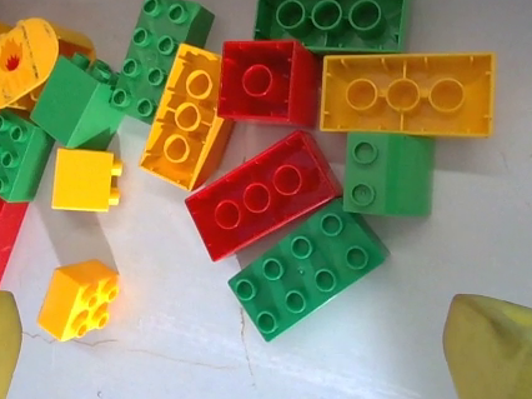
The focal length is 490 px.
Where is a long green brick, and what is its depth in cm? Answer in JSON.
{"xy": [332, 250], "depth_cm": 20.1}
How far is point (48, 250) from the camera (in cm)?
29.1
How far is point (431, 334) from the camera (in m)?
0.201
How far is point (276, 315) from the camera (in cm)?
20.7
